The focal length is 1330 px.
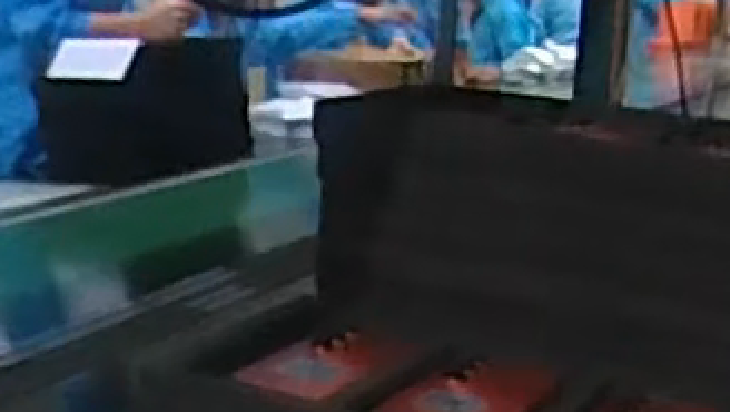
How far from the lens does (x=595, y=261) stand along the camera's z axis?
0.942 m

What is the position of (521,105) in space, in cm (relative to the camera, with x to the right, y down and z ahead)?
(13.1, -8.3, 110.6)

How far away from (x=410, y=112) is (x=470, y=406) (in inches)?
8.62

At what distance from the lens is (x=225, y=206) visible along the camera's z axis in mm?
2450

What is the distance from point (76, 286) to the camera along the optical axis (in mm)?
2266

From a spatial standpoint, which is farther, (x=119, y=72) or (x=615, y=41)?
(x=119, y=72)

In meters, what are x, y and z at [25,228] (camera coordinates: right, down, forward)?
(-0.590, 0.039, 2.299)

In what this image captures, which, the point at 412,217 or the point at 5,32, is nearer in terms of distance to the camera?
the point at 412,217

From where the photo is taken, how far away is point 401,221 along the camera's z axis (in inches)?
37.85

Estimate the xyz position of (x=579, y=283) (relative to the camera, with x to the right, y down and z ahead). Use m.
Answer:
(0.153, 0.055, 0.948)

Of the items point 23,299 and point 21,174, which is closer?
point 23,299

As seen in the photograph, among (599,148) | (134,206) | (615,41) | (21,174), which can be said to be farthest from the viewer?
(21,174)

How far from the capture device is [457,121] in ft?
3.091

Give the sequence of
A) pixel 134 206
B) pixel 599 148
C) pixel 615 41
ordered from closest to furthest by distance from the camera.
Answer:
1. pixel 599 148
2. pixel 615 41
3. pixel 134 206

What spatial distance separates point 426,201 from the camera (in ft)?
3.144

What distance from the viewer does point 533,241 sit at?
950mm

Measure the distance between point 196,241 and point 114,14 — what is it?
466 millimetres

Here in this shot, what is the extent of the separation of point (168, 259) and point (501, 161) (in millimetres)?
1464

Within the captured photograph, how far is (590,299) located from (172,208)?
1.453 metres

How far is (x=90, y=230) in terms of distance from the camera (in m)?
2.259

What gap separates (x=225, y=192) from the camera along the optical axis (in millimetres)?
2444

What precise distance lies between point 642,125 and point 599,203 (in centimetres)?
12.9

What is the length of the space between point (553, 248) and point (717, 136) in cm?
17.2
